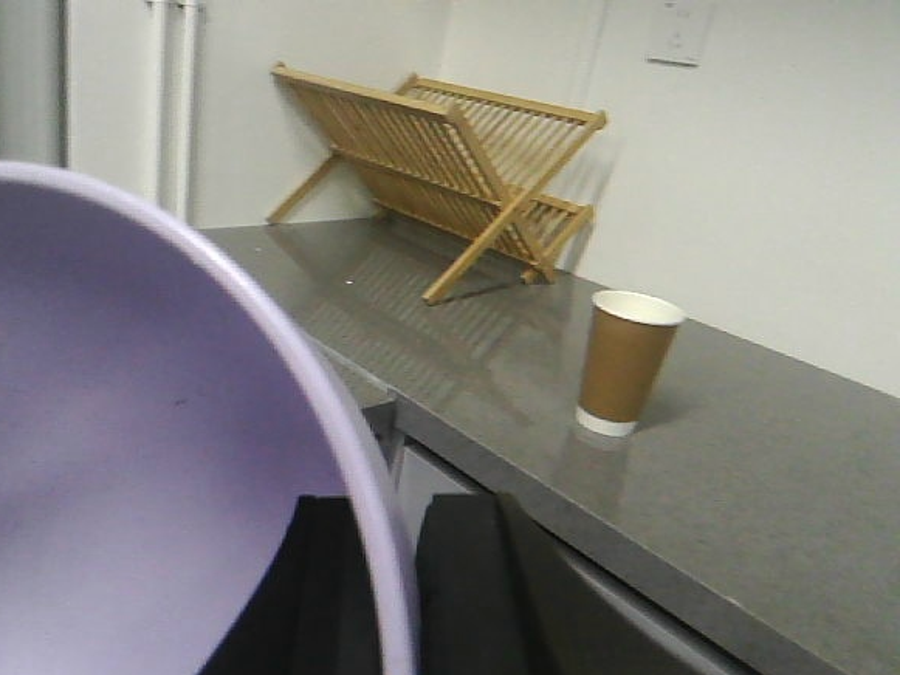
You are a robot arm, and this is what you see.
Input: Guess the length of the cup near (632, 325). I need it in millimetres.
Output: Approximately 146 mm.
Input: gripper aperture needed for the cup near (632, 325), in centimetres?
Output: Best guess: 7.0 cm.
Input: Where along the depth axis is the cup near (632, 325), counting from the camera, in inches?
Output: The cup near (632, 325) sits about 28.3 in away.
